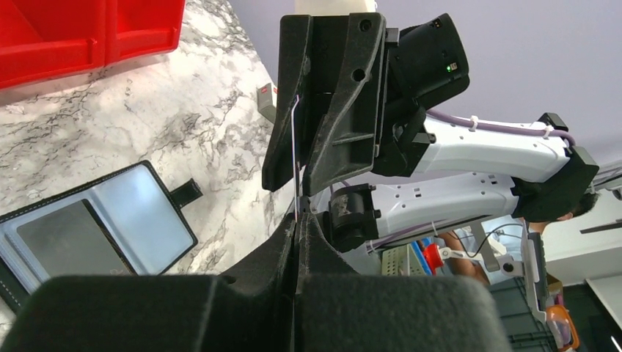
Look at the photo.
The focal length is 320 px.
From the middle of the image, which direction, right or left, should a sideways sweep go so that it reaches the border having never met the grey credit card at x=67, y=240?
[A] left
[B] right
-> [B] right
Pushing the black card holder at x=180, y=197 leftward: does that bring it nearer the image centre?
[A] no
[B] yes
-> [A] no
